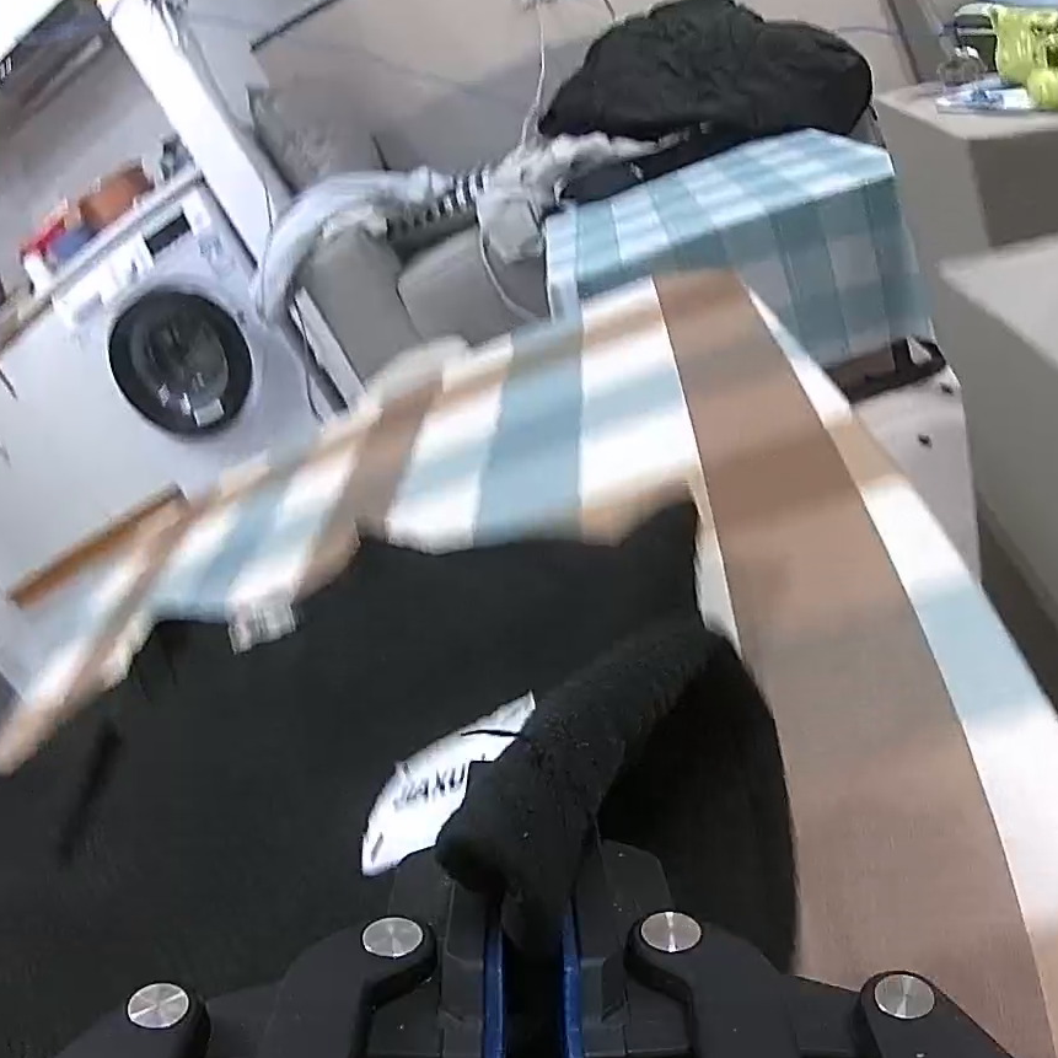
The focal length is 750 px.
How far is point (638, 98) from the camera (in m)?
1.481
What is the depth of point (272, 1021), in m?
0.066
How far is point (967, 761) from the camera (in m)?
0.195
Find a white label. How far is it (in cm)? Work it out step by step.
Pixel: (427, 789)
Endpoints: (365, 872), (483, 716)
Size in pixels = √((483 - 365)² + (872 - 716)²) = 196 px
True size ≈ 7.4 cm
Depth = focal length × true size / size in pixels = 750 × 7.4 / 196 = 28.3 cm
